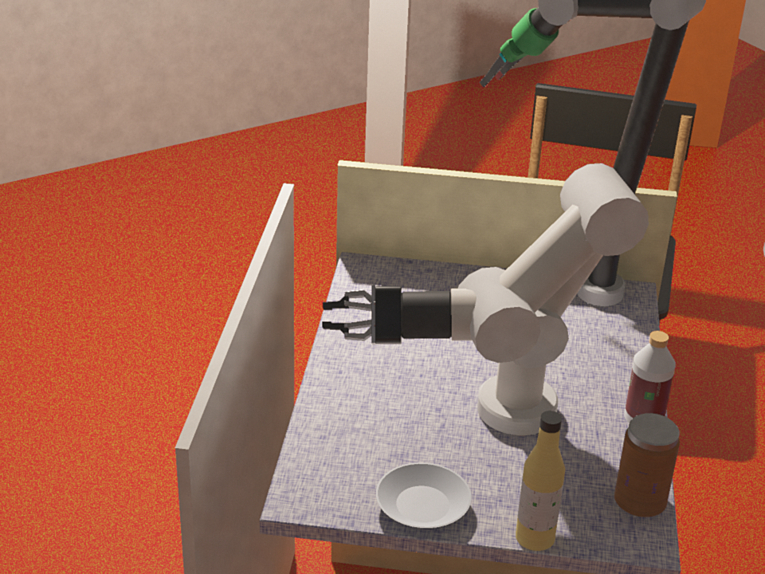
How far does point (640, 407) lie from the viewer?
214.7 cm

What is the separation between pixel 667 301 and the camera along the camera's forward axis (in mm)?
3257

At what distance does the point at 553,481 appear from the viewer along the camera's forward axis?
6.056 ft

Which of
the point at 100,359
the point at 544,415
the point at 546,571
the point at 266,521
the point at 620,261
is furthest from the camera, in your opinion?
the point at 100,359

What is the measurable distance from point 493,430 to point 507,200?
1.770ft

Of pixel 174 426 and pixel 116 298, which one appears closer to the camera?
pixel 174 426

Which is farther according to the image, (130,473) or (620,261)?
(130,473)

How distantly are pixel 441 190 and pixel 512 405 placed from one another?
53.9cm

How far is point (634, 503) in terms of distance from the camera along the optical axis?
1.970 meters

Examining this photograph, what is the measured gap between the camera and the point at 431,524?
1.936m

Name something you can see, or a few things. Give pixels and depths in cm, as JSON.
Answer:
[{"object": "plate", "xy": [423, 495], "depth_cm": 200.5}, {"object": "jar", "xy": [647, 465], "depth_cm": 192.4}]

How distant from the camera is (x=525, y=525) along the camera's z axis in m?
1.902

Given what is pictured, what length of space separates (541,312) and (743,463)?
5.395 feet

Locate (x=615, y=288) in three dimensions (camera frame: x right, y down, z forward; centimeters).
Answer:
(44.8, 0.4, 246.5)

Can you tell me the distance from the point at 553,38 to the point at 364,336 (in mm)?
689

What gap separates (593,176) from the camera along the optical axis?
1993 millimetres

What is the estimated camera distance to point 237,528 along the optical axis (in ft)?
7.637

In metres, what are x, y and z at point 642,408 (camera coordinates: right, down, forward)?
(0.435, 0.203, 2.146)
